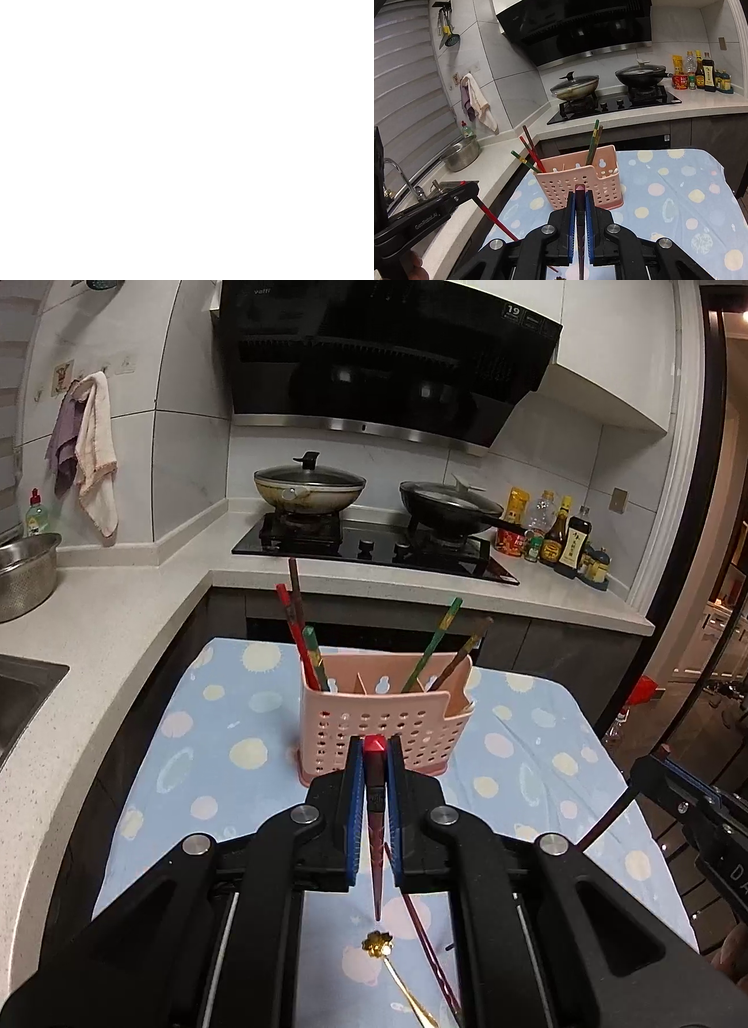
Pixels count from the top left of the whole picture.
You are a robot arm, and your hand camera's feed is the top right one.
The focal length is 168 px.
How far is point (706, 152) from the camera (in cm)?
45.6
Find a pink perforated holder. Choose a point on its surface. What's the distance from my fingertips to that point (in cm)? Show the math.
Where the fingertips would meet: at (581, 201), depth ≈ 12.9 cm
Pink perforated holder: at (607, 188), depth ≈ 36.7 cm
Ahead = object depth - fingertip depth = 36.7 - 12.9 = 23.8 cm
Right of the fingertips ≈ 5.8 cm
Down from the fingertips ≈ 3.5 cm
Distance = √(ahead² + right² + down²) = √(23.8² + 5.8² + 3.5²) = 24.7 cm
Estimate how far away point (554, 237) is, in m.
0.073
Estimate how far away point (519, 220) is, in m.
0.428
